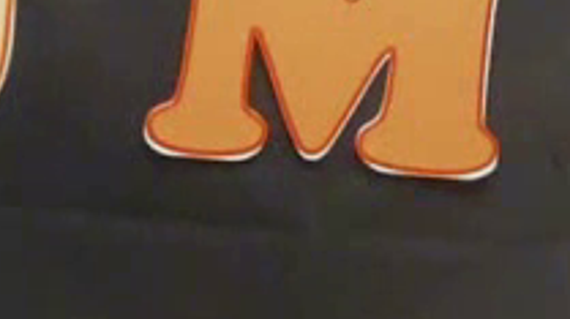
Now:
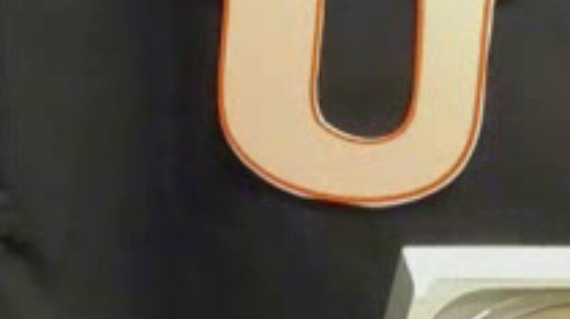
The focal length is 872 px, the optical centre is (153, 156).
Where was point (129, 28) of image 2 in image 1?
out of view
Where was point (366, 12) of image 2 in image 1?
out of view
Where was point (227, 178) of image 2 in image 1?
out of view
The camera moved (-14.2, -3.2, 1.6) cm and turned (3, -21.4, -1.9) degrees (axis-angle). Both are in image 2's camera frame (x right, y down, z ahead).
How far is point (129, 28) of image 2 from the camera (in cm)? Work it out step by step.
Same point in image 1: out of view, so can't triangulate
Depth by eye ≈ 96.0 cm
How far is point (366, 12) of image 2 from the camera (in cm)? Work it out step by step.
Same point in image 1: out of view, so can't triangulate
Depth by eye ≈ 84.2 cm
